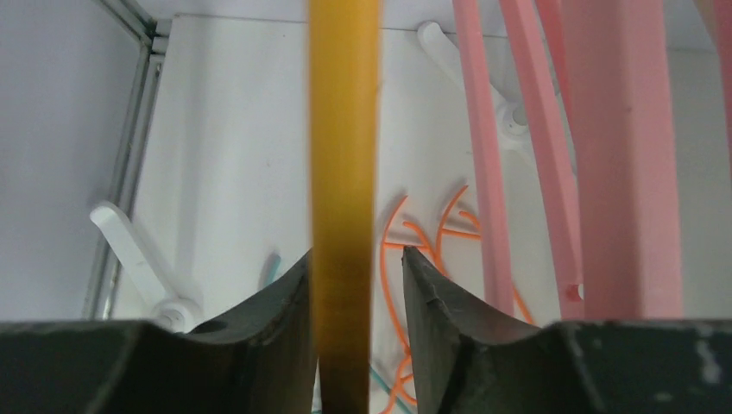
Of the point at (687, 203) and the point at (277, 362), which is a longer way from the camera? Return JSON.
Answer: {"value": "point at (687, 203)"}
The point at (672, 378) or the point at (242, 93), farther from camera? Return JSON.
Answer: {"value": "point at (242, 93)"}
The point at (121, 242) is less than 21 cm from camera, true? Return JSON.
Answer: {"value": false}
What's the camera's distance to the point at (445, 81) (cm)? A rough figure will do. Return JSON.
Answer: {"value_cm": 52}
Could you check if the point at (425, 108) is closer to the camera than 90 cm? Return JSON.
Answer: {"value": true}
Checking: how far is the point at (672, 378) from the point at (121, 242) (cm)? A rough figure will do. Return JSON.
Answer: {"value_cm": 57}
